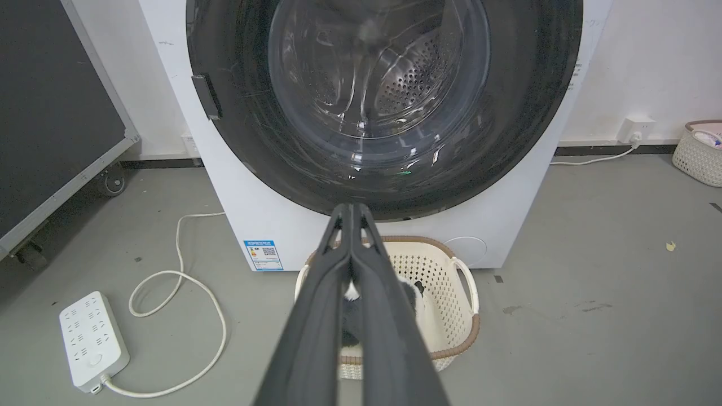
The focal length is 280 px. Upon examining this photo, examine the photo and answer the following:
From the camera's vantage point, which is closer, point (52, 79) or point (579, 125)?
point (52, 79)

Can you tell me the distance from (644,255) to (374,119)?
31.83 inches

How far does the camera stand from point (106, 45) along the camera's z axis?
0.861 meters

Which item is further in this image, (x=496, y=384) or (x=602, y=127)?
(x=602, y=127)

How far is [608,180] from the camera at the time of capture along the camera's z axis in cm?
92.4

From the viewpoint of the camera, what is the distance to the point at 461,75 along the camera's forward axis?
405 millimetres

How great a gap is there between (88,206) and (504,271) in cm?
142.4

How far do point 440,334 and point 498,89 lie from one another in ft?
1.478

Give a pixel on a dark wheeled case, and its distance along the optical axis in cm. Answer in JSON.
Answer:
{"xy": [50, 112], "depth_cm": 75.7}

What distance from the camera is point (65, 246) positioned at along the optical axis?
2.789ft

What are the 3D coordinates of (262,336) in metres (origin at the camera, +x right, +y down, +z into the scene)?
(-0.203, 0.296, 0.586)

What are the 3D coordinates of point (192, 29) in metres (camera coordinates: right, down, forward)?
(-0.199, -0.204, 0.325)

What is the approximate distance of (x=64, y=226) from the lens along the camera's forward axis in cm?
92.4

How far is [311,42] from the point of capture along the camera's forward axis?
0.384 meters

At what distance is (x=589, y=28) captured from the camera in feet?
1.103

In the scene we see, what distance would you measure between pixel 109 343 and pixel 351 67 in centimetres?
74.4

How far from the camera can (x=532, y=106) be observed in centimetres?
35.8
